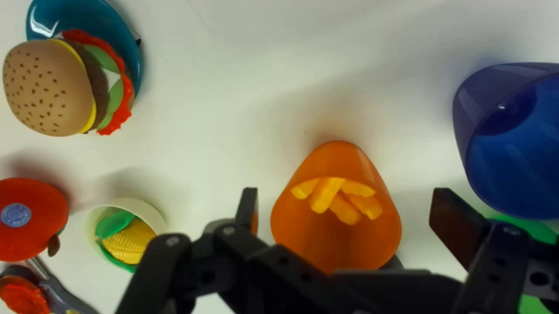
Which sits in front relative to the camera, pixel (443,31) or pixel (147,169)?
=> Pixel (443,31)
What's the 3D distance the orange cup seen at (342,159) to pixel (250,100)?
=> 3.5 inches
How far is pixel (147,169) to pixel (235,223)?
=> 8.5 inches
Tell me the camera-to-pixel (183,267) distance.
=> 3.9 inches
